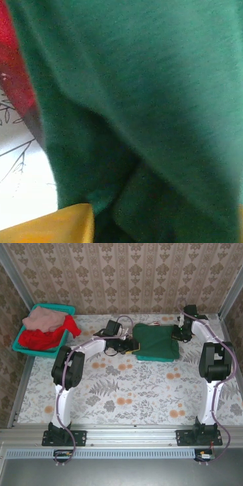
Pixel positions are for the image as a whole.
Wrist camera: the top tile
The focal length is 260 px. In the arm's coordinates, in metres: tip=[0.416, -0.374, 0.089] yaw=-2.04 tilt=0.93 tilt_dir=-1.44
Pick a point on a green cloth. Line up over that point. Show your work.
Green cloth: pixel (160, 94)
Going straight down, the gripper lands at: (153, 213)
Offset right in the picture ≈ -0.019 m (as if seen from straight overhead; perspective puts the point's pixel right of the landing spot)
Offset up in the picture ≈ 0.041 m
Picture right, in the arm's axes = (cos(yaw), sin(yaw)) = (cos(-2.04), sin(-2.04)) = (-0.452, -0.892)
Picture up, in the arm's axes = (-sin(yaw), cos(yaw)) = (0.892, -0.452)
Move = offset right × picture right + offset up × picture up = -0.019 × (-0.452, -0.892) + 0.041 × (0.892, -0.452) = (0.045, -0.002) m
New position = tip + move = (0.416, -0.374) + (0.045, -0.002) = (0.461, -0.376) m
Distance to move = √(0.045² + (-0.002)²) = 0.045 m
Lined up to begin with (within 0.02 m)? 0.045 ≥ 0.02, so no
